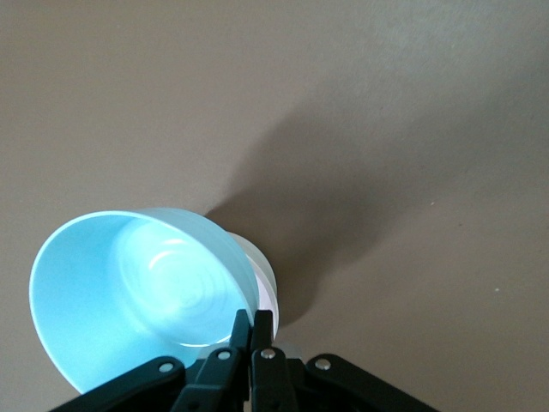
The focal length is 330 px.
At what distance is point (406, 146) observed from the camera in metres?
0.24

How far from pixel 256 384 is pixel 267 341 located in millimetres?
36

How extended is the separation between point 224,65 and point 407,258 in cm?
20.7

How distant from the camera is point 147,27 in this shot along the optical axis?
25.9cm

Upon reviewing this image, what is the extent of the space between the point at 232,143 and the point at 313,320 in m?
0.17

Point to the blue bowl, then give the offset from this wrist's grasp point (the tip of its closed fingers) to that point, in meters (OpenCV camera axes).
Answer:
[137, 292], offset (-0.069, -0.011, 0.027)

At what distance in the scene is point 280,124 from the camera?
0.26 metres

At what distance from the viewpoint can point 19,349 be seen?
37.3 centimetres

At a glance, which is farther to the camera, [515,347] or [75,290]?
[515,347]

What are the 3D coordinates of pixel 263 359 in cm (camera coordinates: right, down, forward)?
(-0.4, 5.2, 11.4)

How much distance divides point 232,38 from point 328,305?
0.23 meters

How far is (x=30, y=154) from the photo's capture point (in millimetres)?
306

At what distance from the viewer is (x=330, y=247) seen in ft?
0.88

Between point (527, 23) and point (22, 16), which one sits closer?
point (527, 23)

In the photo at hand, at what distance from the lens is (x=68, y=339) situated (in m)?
0.17

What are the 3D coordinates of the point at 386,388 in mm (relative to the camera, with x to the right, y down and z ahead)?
(32, 53, 97)

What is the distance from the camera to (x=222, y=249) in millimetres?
152

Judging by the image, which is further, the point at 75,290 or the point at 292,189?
the point at 292,189
